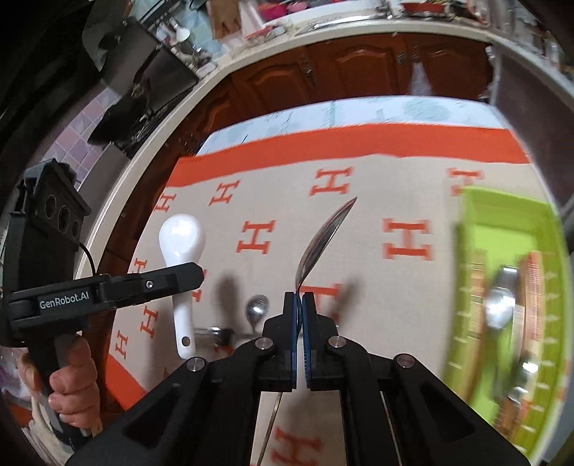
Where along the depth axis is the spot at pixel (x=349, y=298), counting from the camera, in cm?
Approximately 18.4 centimeters.

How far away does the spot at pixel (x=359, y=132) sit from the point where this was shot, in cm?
Approximately 28.0 centimeters.

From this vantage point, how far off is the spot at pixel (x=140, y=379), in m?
Approximately 0.220 meters.

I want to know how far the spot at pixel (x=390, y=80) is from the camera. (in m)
Approximately 0.615 meters.

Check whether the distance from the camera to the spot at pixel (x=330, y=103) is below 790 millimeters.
Yes.

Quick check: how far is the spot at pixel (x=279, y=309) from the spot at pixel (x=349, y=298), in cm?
Approximately 6.7 centimeters.

